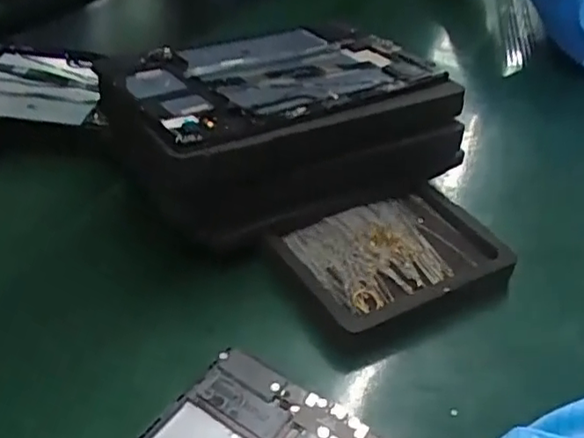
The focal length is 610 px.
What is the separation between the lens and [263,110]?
41.8 centimetres

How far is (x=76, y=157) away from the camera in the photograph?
1.670 feet

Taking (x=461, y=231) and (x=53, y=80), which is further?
(x=53, y=80)

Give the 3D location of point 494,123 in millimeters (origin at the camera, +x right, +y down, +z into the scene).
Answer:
(203, -95, 616)

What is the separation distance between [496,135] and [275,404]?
389 millimetres

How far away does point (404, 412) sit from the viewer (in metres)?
0.35

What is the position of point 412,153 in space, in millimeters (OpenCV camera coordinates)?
(93, -50, 471)

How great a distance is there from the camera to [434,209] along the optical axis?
482 millimetres

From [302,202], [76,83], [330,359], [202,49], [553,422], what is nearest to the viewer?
[553,422]

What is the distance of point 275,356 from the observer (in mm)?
391

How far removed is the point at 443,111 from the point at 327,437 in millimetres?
270

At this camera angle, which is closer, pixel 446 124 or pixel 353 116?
pixel 353 116

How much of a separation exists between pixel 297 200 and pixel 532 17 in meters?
0.52

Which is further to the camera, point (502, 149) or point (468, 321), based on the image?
point (502, 149)

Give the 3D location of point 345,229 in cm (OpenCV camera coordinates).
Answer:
(3.9, 0.7, 45.0)

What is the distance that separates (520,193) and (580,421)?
29.9 cm

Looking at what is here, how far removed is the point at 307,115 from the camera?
41.6 cm

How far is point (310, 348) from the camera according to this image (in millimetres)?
393

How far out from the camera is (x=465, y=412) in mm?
356

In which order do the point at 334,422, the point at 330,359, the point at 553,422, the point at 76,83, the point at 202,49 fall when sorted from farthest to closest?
the point at 76,83 → the point at 202,49 → the point at 330,359 → the point at 334,422 → the point at 553,422

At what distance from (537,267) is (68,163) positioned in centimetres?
38.5

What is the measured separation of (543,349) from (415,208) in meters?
0.14

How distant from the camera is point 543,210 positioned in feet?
1.77
